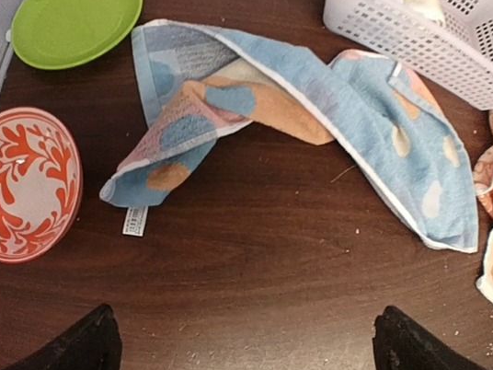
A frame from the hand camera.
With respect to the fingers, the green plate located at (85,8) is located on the left.
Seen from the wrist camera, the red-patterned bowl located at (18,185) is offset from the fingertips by eight inches to the left.
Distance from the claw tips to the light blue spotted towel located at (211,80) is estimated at nine inches.
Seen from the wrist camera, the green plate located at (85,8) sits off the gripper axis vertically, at five inches up.
